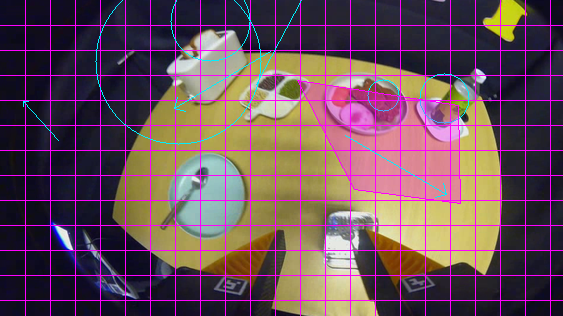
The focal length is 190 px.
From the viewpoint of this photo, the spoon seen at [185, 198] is 16 in away.
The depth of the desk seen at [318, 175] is 15 in.
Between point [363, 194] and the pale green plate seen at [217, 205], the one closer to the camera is point [363, 194].
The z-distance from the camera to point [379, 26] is 14 in.
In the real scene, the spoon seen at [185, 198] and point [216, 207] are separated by 3 in, point to point.
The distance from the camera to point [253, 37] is 21 in.
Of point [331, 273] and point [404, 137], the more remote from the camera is point [404, 137].
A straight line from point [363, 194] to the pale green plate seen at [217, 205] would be 12 in long.
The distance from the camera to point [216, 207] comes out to 15 in.
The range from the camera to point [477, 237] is 9 in.
